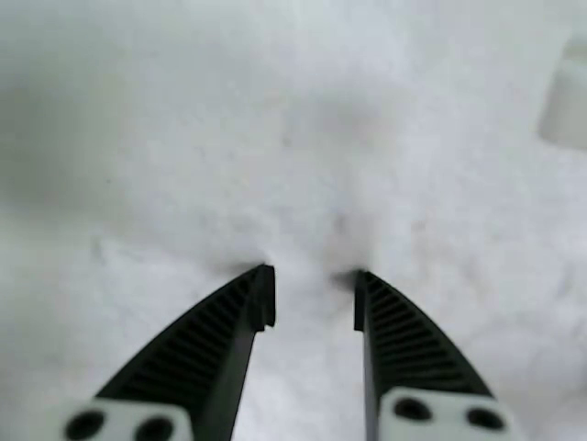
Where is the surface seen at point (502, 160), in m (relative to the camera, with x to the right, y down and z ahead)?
(0.064, -0.018, 0.127)

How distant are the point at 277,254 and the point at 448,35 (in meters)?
0.085

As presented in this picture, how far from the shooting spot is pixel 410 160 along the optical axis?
12.8cm

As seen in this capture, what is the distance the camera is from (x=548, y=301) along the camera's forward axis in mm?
155

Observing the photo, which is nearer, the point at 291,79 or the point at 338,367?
the point at 291,79

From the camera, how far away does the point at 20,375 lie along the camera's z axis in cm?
18.3

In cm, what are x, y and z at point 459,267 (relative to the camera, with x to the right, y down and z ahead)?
(5.9, 1.7, 14.8)

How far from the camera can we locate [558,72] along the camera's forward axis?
11.4 cm

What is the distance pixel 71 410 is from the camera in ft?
0.242

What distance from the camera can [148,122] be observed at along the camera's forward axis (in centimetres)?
12.3

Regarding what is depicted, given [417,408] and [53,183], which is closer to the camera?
[417,408]

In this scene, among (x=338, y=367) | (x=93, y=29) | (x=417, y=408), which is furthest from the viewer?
(x=338, y=367)

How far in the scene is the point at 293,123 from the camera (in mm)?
123

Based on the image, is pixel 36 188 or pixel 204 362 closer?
pixel 204 362

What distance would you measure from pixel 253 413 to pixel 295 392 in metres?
0.025

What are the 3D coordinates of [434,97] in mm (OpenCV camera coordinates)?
(40, -35, 118)

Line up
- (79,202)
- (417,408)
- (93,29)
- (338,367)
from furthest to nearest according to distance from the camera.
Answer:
(338,367)
(79,202)
(93,29)
(417,408)

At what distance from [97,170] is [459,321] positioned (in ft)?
0.460

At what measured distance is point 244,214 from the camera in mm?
139

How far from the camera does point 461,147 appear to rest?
126mm

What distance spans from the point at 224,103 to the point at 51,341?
127 millimetres

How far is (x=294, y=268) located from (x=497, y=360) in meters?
0.095

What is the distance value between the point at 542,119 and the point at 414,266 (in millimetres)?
61
